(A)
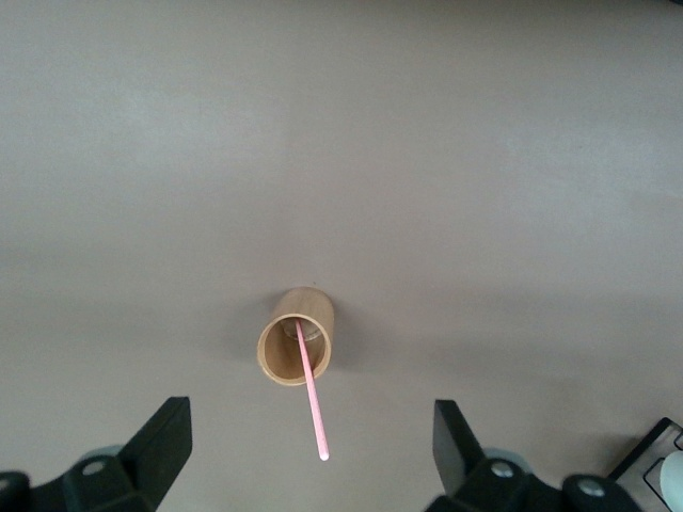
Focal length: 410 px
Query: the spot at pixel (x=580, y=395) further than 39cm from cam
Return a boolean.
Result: True
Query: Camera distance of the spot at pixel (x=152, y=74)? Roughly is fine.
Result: 51cm
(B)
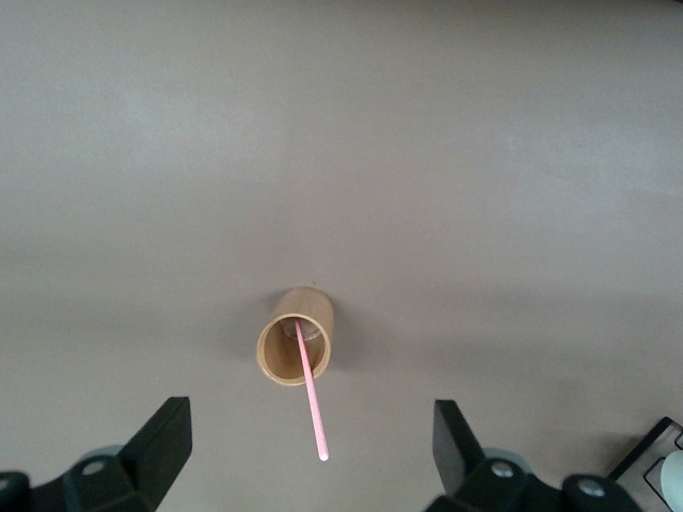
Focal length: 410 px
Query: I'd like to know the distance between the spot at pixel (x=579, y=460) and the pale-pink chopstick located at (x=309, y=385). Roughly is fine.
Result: 45cm
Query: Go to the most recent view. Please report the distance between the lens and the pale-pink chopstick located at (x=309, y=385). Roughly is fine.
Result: 42cm
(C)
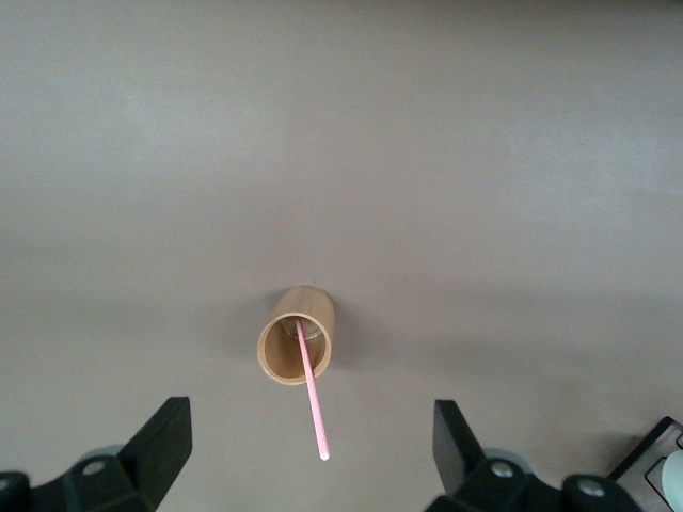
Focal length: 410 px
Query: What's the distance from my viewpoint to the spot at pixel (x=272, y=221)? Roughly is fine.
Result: 54cm
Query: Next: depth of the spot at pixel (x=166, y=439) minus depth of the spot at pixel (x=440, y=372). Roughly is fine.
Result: -44cm
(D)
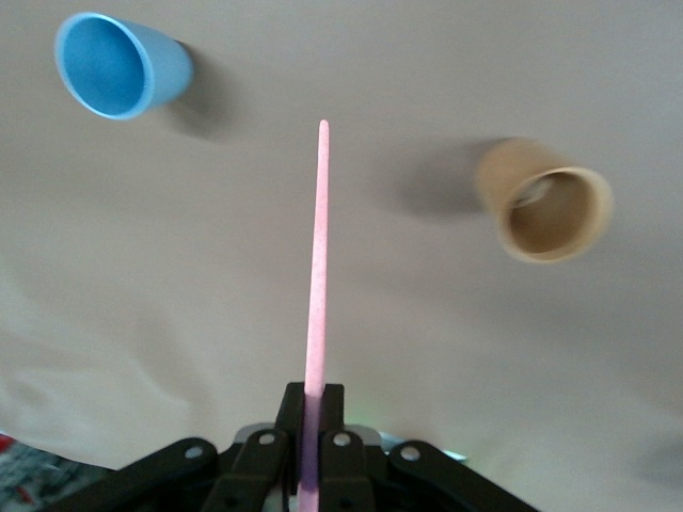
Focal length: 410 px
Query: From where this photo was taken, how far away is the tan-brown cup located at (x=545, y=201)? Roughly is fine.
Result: 40cm
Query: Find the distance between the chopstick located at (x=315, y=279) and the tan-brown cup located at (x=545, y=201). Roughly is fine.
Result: 32cm
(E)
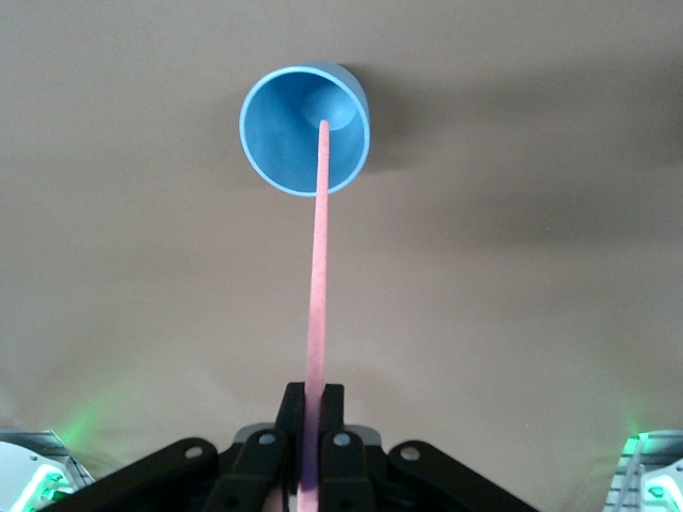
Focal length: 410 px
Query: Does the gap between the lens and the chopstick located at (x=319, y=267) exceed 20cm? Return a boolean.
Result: False
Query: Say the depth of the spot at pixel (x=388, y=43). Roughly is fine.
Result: 30cm
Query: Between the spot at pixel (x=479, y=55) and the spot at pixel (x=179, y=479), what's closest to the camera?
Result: The spot at pixel (x=179, y=479)
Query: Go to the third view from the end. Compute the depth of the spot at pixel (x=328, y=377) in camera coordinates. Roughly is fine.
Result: 57cm
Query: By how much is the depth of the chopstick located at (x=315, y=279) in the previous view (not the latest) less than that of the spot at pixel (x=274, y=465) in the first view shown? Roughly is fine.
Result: 44cm
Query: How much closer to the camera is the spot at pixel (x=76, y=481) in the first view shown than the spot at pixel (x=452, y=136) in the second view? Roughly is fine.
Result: 42cm
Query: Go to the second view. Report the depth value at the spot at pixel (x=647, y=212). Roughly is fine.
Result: 53cm
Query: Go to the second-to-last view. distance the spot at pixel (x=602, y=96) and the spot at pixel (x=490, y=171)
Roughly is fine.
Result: 13cm
